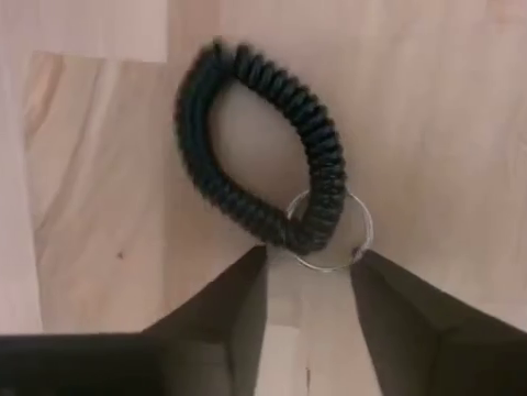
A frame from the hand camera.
The physical width of the black coiled plastic spring keychain near (x=262, y=149) comes out to 2.1 inches.
